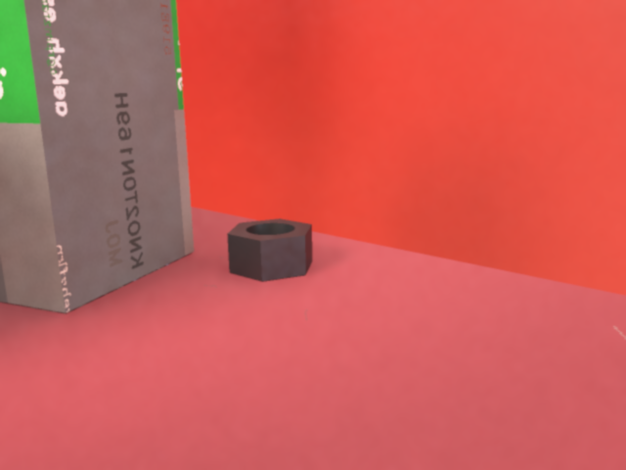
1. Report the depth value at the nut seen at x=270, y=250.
7.4 inches
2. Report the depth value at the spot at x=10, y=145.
6.2 inches
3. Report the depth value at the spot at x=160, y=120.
7.7 inches
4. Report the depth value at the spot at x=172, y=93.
7.9 inches
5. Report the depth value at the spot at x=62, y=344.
5.8 inches
